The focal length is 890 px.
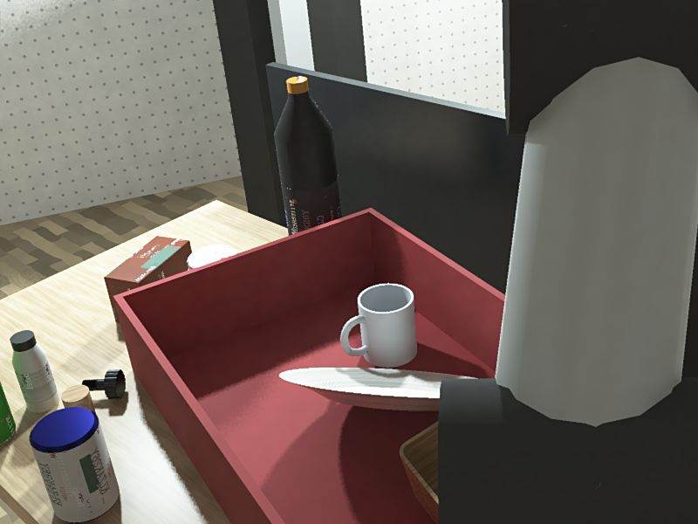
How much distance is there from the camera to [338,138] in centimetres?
163.5

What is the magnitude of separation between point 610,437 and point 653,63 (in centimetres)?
13.8

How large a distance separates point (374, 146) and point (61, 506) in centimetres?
84.7

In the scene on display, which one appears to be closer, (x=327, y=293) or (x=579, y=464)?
(x=579, y=464)

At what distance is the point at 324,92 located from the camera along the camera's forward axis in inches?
63.45

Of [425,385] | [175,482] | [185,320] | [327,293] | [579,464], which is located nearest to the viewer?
[579,464]

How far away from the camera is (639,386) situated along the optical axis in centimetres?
31.8

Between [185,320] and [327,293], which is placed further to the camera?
[327,293]

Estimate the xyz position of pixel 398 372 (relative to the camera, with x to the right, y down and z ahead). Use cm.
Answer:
(6.3, 14.2, 114.1)

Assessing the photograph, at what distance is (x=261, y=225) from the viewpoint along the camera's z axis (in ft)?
5.196

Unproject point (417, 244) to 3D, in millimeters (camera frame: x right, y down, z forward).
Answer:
(94, -23, 1219)

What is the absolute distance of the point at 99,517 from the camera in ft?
3.241

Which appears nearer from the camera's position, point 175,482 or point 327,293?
point 175,482

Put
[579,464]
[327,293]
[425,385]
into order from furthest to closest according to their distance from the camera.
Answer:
[327,293] → [425,385] → [579,464]

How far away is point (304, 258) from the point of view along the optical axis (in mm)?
1294

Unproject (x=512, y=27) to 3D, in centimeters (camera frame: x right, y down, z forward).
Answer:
(6.1, -8.7, 33.1)

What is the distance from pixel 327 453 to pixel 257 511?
8.72 inches

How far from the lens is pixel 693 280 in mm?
1219

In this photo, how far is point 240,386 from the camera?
116.9 centimetres

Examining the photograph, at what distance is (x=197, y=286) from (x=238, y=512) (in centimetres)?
39.7

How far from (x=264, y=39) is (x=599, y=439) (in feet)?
8.450

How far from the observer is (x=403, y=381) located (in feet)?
3.663

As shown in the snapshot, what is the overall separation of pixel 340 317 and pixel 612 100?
3.211ft
